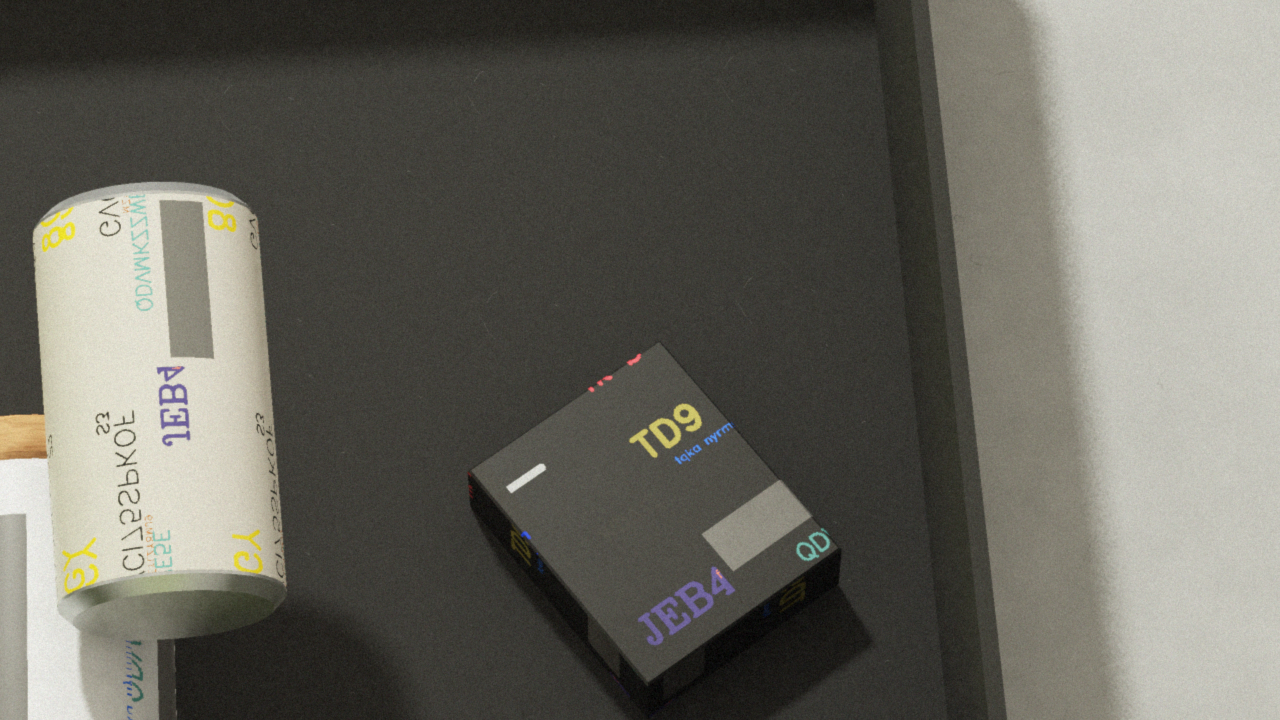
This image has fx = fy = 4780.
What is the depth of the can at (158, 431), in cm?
139.4
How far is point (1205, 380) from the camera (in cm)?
152.7
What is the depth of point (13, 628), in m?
1.39
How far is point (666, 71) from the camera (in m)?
1.58
